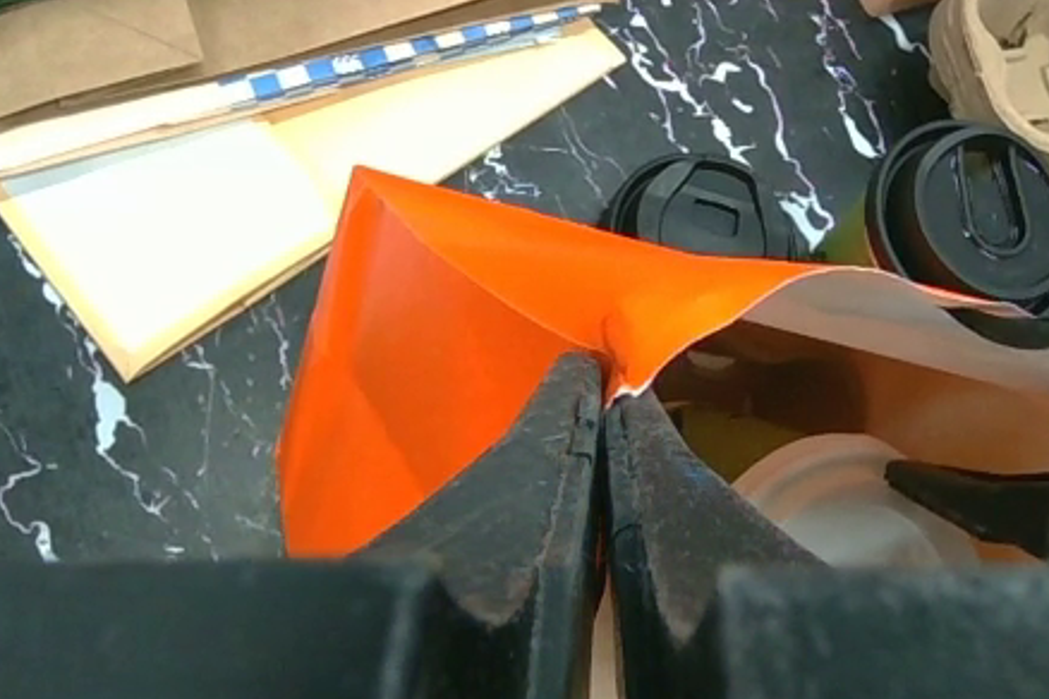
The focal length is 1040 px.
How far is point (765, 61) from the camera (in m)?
0.537
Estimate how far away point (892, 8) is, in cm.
56.1
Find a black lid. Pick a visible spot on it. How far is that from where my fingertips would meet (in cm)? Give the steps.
Where the fingertips would meet: at (599, 385), depth ≈ 14.9 cm
Black lid: at (695, 204), depth ≈ 46.8 cm
Forward = object depth - fingertip depth = 46.8 - 14.9 = 31.9 cm
Right of the fingertips ≈ 3.8 cm
Down from the fingertips ≈ -4.3 cm
Straight-line distance = sqrt(forward^2 + right^2 + down^2) = sqrt(31.9^2 + 3.8^2 + (-4.3)^2) = 32.4 cm
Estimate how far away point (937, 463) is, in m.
0.261
